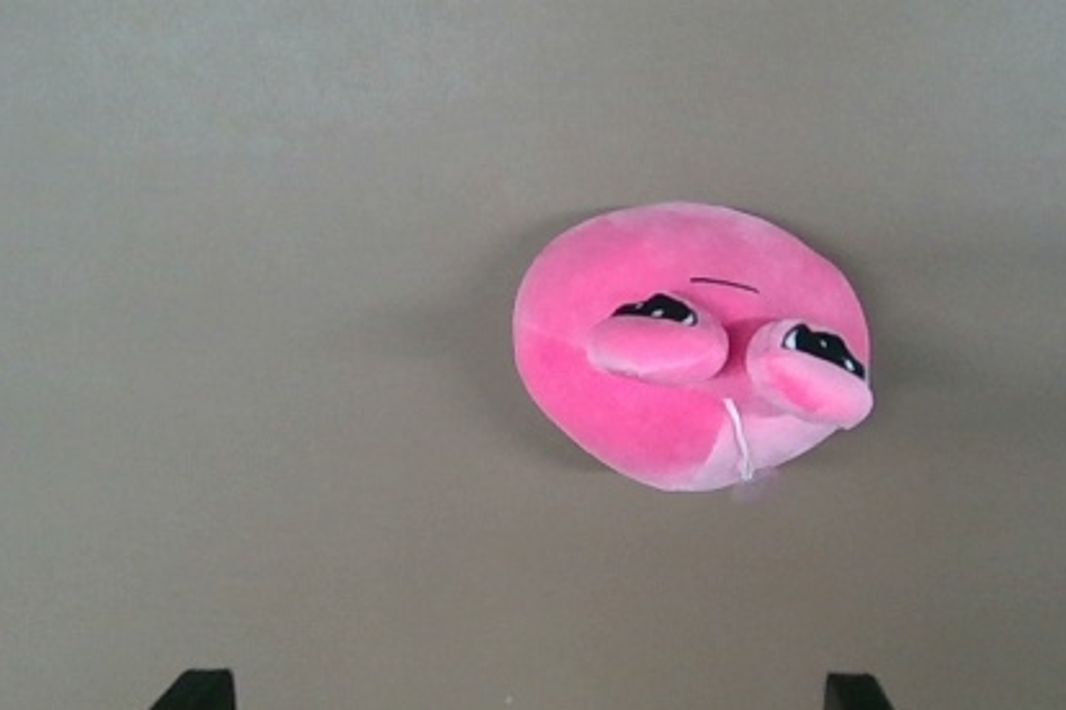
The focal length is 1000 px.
Width-wise, the pink toy at x=686, y=338 comes in at nineteen centimetres.
From the look of it, the pink toy at x=686, y=338 is forty-three centimetres from the camera.
